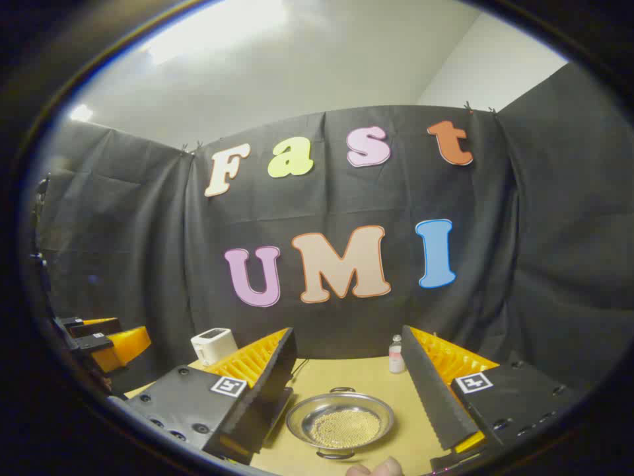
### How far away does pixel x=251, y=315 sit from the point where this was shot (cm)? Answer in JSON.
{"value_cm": 88.0}

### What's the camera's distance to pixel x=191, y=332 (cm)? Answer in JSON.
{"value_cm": 83.4}

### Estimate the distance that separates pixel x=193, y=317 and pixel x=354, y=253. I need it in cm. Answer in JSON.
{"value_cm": 85.4}

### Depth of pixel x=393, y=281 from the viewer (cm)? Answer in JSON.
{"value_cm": 82.9}

